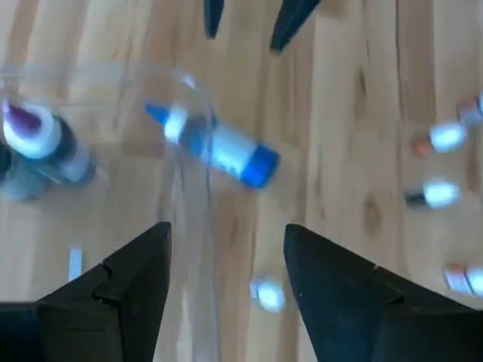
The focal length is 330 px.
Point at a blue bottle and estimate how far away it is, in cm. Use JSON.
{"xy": [240, 156], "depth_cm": 26.2}
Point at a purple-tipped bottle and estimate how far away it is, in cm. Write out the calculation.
Location: (37, 132)
Endpoints: (30, 160), (63, 119)
Apparent size = √((63 − 30)² + (160 − 119)²) = 53 px
Physical size ≈ 3.1 cm
Distance from the camera = focal length × physical size / apparent size = 330 × 3.1 / 53 = 19.3 cm
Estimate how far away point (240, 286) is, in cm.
27.2
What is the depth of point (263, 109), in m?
0.305
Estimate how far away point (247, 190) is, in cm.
28.8
